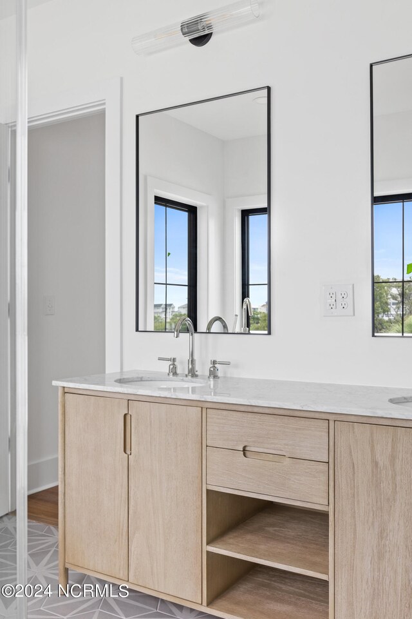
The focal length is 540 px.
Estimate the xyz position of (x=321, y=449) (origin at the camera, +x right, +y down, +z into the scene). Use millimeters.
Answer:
(333, 403, 1561)

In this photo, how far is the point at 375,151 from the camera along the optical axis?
190 centimetres

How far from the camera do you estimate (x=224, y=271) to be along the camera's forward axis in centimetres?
223

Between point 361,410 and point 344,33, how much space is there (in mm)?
1377

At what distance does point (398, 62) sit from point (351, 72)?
0.16 meters

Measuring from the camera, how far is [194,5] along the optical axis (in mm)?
2318

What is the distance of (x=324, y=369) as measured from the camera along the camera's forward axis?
202 cm

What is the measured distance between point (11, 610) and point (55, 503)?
2228 millimetres

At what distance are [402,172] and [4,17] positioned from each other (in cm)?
135

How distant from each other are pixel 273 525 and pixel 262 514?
11cm

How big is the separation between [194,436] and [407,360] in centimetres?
77

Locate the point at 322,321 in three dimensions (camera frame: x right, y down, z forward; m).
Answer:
(0.44, 0.04, 2.02)

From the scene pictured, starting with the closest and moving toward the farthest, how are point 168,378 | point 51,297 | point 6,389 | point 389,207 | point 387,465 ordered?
point 6,389
point 387,465
point 389,207
point 168,378
point 51,297

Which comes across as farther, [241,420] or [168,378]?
[168,378]

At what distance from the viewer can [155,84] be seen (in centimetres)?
245

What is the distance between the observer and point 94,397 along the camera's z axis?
79.9 inches

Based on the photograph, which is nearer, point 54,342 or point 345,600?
point 345,600

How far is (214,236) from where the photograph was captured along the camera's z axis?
2256 mm

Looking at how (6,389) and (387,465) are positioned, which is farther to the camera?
(387,465)

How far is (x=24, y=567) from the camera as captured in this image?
1045 mm

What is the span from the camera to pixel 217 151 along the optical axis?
2266 mm

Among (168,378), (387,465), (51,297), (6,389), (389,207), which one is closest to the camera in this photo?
(6,389)

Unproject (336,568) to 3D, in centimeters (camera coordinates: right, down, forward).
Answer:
(37, 73, 154)
